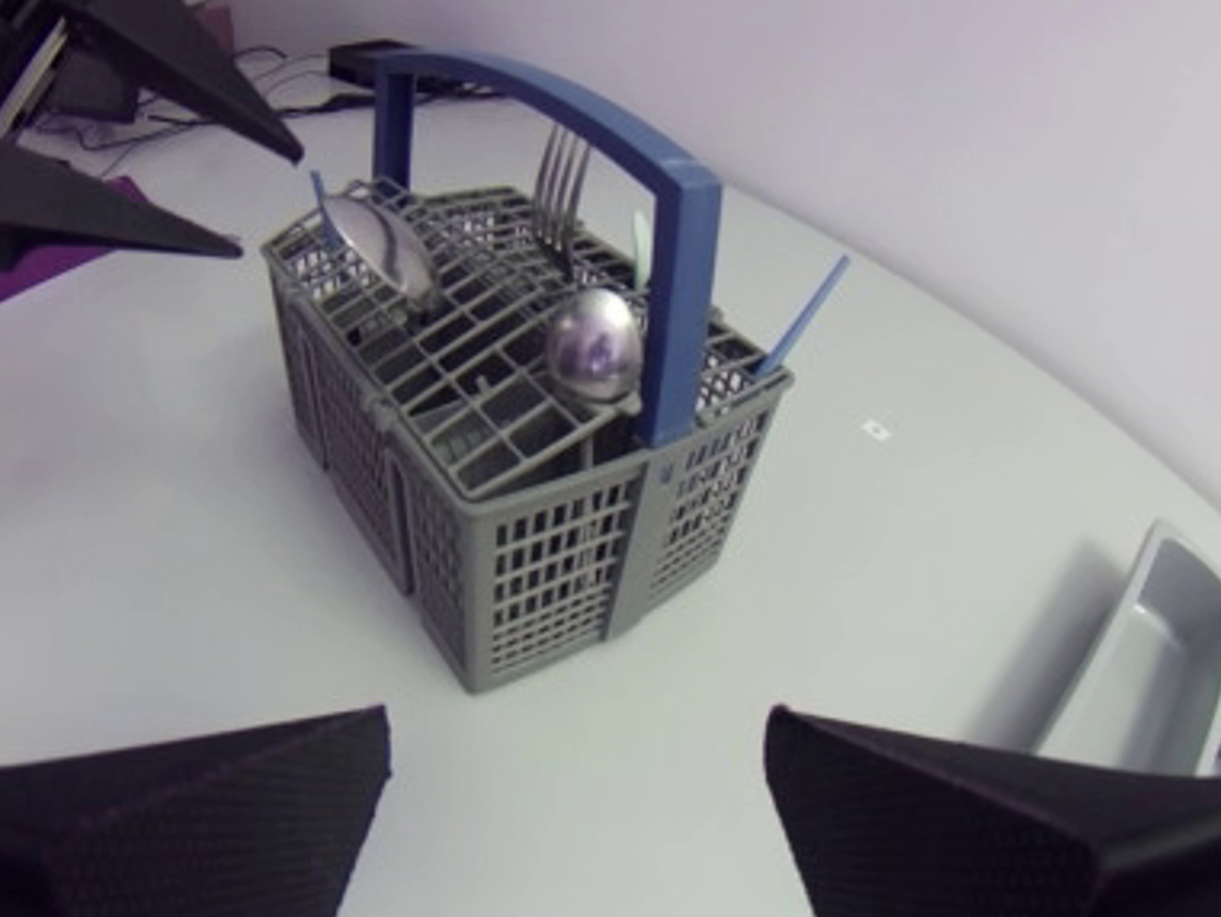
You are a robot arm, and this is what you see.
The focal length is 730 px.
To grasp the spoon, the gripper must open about 3 cm.
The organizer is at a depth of 31 cm.
